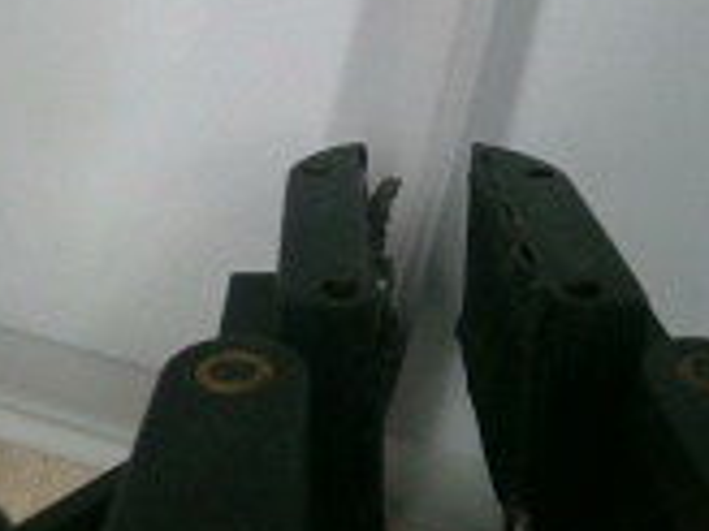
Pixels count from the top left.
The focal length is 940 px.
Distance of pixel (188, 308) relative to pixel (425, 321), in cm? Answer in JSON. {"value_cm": 3.0}
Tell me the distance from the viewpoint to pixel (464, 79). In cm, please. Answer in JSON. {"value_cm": 11.4}
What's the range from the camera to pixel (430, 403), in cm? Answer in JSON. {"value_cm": 10.7}
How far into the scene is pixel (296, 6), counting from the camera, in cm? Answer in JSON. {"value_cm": 11.9}
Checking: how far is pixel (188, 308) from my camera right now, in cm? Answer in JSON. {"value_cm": 11.7}
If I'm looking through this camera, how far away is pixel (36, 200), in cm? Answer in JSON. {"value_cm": 11.8}
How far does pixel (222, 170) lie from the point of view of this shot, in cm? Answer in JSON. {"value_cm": 11.9}
